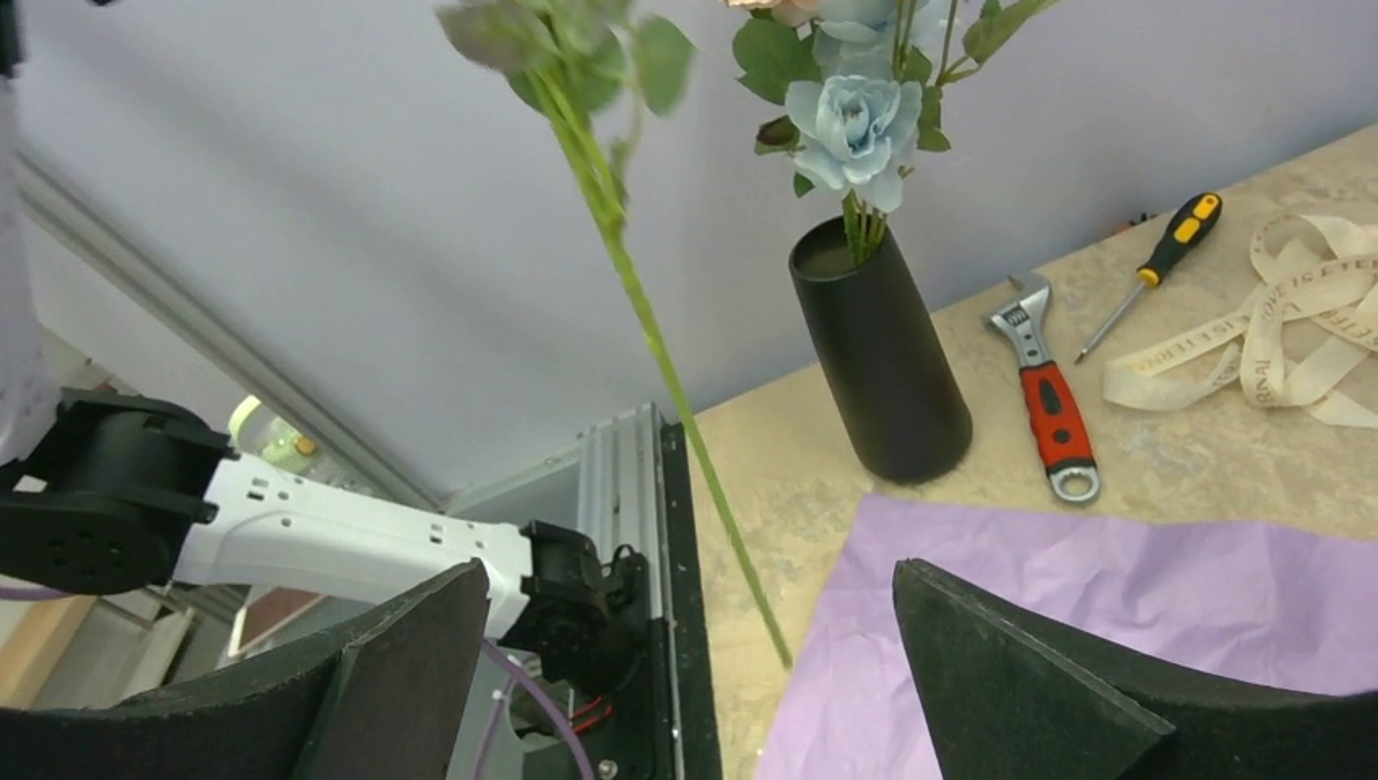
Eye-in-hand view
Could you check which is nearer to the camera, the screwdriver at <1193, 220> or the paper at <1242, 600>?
Closer: the paper
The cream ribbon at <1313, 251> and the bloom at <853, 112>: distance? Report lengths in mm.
Around 438 mm, point to point.
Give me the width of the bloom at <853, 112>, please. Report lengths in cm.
Around 5.9 cm, I'd say.
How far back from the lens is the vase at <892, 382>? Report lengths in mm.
Around 499 mm.
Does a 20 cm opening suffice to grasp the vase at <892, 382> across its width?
Yes.
